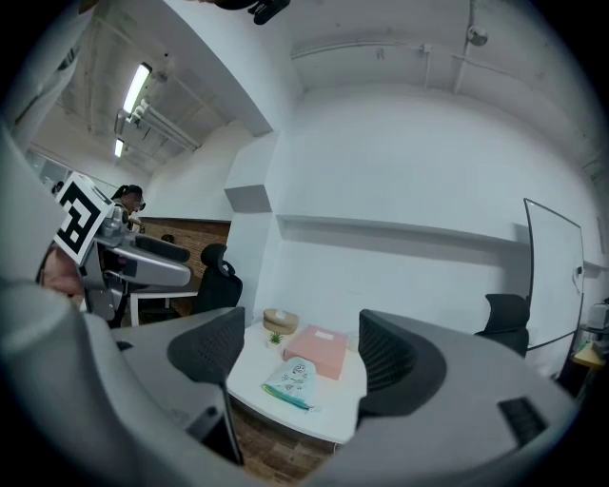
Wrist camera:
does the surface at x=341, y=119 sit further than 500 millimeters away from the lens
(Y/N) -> Y
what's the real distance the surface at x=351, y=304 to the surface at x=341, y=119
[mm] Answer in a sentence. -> The segment joining the surface at x=351, y=304 and the surface at x=341, y=119 has a length of 1439 millimeters.
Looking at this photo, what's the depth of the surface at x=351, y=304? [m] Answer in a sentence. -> Measured from the camera, the surface at x=351, y=304 is 0.848 meters away.
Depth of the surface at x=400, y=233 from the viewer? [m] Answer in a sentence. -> The distance from the camera to the surface at x=400, y=233 is 0.821 meters.
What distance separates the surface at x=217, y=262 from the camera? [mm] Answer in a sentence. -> The range from the camera to the surface at x=217, y=262 is 720 millimeters.
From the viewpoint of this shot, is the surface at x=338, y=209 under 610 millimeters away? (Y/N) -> N
